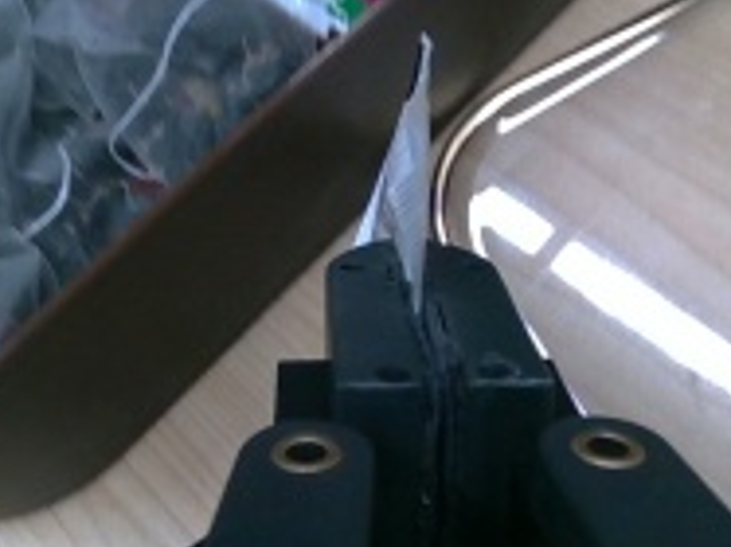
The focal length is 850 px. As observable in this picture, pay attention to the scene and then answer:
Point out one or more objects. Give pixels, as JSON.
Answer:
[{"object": "flat sachet", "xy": [404, 173]}]

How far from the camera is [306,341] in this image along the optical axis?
0.630 feet

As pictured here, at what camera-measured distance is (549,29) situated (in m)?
0.220

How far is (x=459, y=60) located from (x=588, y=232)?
1.93 inches

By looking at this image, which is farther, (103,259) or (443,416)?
(103,259)

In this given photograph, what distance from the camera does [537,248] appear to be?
7.72 inches

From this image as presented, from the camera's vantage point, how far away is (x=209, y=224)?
0.489 feet

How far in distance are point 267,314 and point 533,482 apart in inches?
4.95

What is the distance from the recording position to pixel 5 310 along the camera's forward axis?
5.42 inches

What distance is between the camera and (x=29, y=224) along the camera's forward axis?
0.157 m

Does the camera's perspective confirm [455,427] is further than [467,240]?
No

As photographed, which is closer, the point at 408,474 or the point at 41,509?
the point at 408,474

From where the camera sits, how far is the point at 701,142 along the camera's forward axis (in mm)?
203

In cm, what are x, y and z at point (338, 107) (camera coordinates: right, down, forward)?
(-0.5, -3.1, 15.9)

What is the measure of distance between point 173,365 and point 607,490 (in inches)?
4.78

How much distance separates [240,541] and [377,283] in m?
0.049

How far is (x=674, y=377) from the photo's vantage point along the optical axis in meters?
0.182

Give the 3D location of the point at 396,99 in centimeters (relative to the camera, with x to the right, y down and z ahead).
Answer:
(0.6, -3.6, 17.5)
